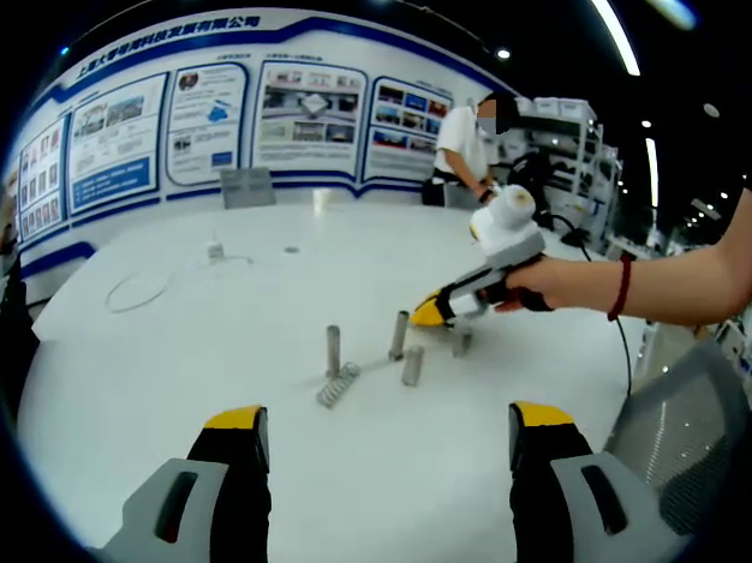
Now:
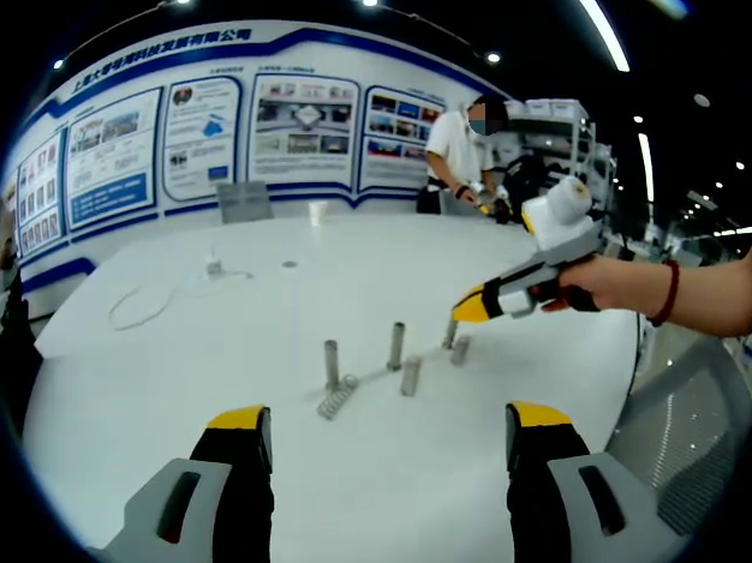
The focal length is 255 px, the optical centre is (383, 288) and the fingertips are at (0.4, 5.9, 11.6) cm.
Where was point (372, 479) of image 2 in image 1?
[372, 471]
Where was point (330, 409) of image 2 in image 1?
[331, 398]
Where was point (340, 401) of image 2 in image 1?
[341, 389]
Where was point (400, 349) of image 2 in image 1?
[403, 338]
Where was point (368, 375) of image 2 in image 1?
[369, 363]
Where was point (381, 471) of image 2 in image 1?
[381, 463]
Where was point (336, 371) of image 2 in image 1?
[338, 358]
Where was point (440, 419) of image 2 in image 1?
[441, 411]
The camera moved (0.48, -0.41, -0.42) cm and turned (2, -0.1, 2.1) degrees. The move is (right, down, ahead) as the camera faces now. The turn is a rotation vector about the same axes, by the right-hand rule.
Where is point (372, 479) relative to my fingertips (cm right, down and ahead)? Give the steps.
In image 1: (372, 471)
Lens distortion: too large to triangulate
Estimated depth ≈ 15.5 cm
Right of the camera ≈ -0.8 cm
Down from the camera ≈ 14.7 cm
From the fingertips = (right, down, depth) − fingertips = (-0.8, 14.7, 15.5) − (0.4, 5.9, 11.6) = (-1.2, 8.8, 3.9) cm
Would closing now pinch that exact spot? no
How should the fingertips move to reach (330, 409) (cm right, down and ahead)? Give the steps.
In image 1: (331, 398)
Lens distortion: small
With the camera's turn undone = (331, 398) rotated by (-2, 0.1, -2.1) degrees = (335, 411)
Parallax in x = 335 − 330 = 5 px, too small to triangulate
Estimated depth ≈ 21.2 cm
Right of the camera ≈ -4.9 cm
Down from the camera ≈ 11.2 cm
From the fingertips = (right, down, depth) − fingertips = (-4.9, 11.2, 21.2) − (0.4, 5.9, 11.6) = (-5.3, 5.3, 9.6) cm
Would closing now pinch that exact spot? no
